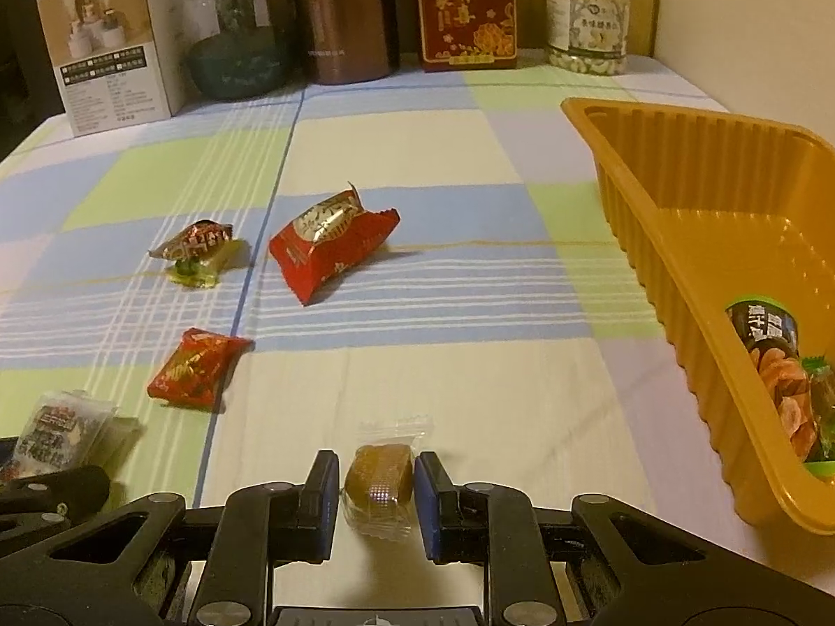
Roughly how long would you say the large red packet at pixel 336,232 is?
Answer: 0.055 m end to end.
